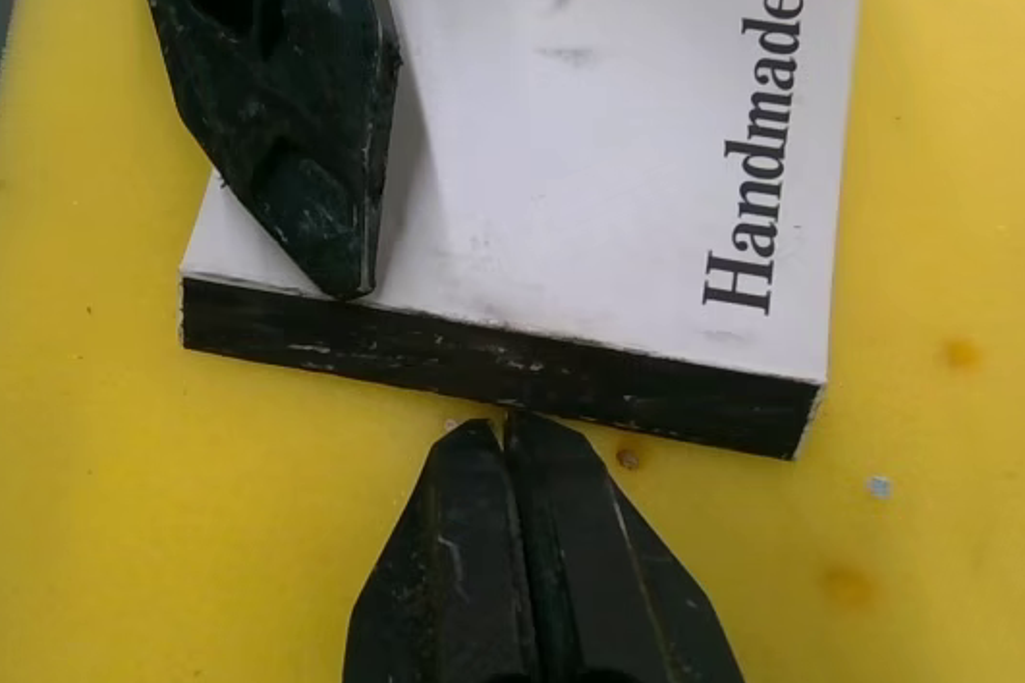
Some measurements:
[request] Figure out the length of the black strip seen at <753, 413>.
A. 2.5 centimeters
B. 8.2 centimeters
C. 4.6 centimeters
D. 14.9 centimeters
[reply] B.
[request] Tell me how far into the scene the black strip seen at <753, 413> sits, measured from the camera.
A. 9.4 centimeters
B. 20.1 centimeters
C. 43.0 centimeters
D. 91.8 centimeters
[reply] A.
